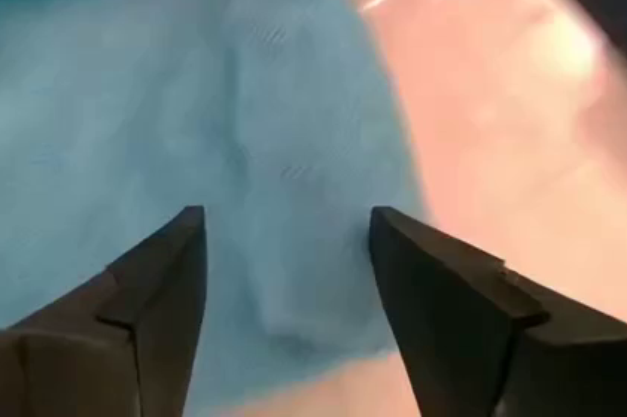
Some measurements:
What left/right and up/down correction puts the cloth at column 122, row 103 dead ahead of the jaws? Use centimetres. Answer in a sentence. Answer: Relative to where the gripper currently aims, the cloth at column 122, row 103 lies 5.2 centimetres left and 1.6 centimetres up.
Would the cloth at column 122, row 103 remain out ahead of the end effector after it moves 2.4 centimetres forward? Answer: yes
